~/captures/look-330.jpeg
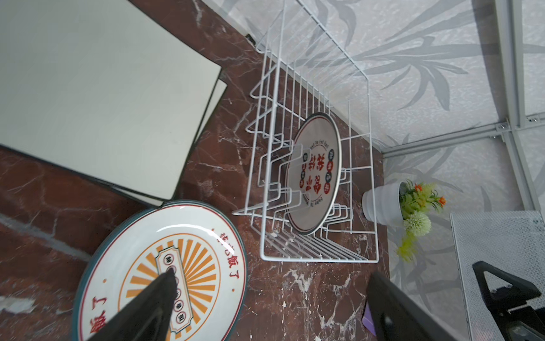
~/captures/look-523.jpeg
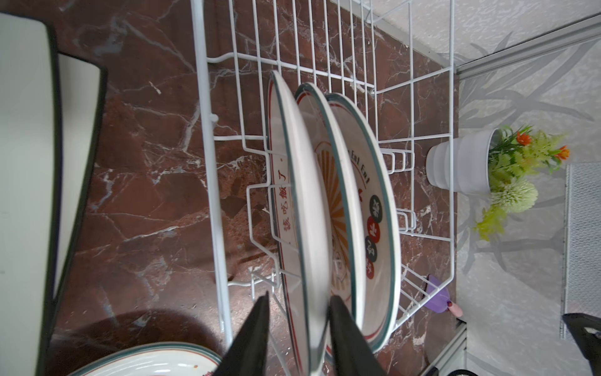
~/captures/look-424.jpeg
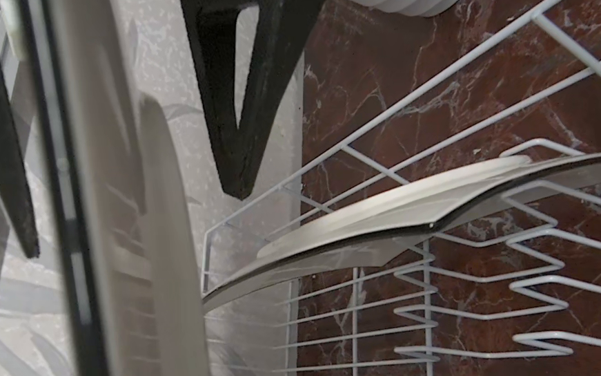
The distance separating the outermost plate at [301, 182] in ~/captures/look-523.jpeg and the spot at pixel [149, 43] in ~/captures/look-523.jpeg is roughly 217 millimeters.
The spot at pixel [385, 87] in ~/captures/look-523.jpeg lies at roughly 395 millimeters from the camera.
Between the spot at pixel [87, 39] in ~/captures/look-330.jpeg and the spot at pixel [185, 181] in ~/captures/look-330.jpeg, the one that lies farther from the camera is the spot at pixel [185, 181] in ~/captures/look-330.jpeg.
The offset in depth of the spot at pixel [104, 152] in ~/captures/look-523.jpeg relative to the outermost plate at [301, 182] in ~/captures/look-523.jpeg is 100 millimeters.
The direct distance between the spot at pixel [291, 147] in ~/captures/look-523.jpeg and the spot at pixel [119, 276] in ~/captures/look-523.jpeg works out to 207 millimeters.
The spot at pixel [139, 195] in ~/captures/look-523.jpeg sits 192 millimeters from the camera.
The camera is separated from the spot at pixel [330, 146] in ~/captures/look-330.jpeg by 341 millimeters.
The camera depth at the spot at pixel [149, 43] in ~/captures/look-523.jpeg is 192 millimeters.
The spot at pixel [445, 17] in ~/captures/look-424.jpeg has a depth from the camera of 520 millimeters.
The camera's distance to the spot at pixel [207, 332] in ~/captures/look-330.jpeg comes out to 303 millimeters.
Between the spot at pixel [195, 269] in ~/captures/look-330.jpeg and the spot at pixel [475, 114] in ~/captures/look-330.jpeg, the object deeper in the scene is the spot at pixel [475, 114] in ~/captures/look-330.jpeg.
